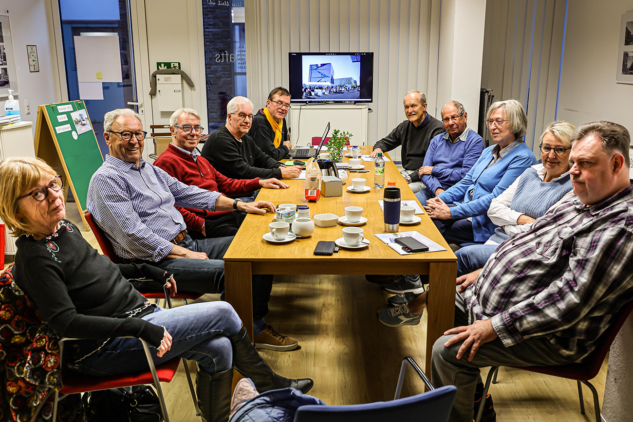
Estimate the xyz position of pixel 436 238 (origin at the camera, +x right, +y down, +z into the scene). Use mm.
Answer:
(505, 115, 2137)

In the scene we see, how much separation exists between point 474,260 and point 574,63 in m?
4.21

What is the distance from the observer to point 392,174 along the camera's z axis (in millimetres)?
3479

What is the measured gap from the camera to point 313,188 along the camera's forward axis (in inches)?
108

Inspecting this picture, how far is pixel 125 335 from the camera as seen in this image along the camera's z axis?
60.7 inches

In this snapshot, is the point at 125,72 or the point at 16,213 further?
the point at 125,72

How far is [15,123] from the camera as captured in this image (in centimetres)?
406

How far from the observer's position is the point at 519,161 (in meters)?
2.88

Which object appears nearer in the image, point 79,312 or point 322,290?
point 79,312

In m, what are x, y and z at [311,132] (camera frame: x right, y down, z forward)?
(-0.07, -1.04, 6.69)

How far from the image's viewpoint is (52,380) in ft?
4.97

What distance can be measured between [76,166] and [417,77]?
4311mm

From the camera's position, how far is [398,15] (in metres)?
6.51

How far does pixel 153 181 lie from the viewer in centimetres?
251

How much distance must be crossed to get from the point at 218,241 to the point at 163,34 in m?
4.67

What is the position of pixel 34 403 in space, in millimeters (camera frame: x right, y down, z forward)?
(-832, 570, 1495)

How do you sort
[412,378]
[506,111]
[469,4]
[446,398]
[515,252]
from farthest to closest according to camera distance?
1. [469,4]
2. [506,111]
3. [412,378]
4. [515,252]
5. [446,398]

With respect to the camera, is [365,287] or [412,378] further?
[365,287]

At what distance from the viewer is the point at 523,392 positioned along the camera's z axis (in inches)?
87.3

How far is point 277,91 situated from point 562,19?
377cm

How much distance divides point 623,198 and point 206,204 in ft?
6.89

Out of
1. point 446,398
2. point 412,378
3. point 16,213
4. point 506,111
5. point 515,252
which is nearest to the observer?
point 446,398

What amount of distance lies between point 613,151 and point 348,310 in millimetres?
1795
